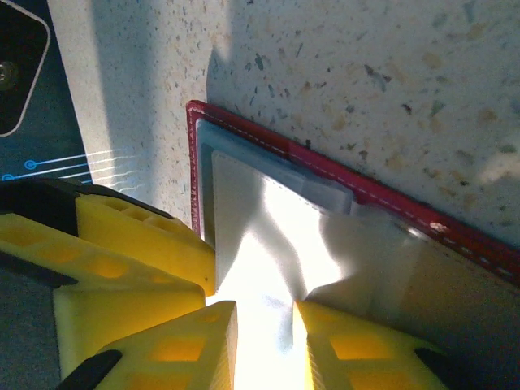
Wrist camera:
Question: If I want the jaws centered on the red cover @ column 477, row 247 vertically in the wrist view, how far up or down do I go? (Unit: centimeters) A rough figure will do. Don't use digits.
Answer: Up: four centimetres.

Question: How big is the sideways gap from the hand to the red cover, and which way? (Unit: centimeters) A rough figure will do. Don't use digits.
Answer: Right: four centimetres.

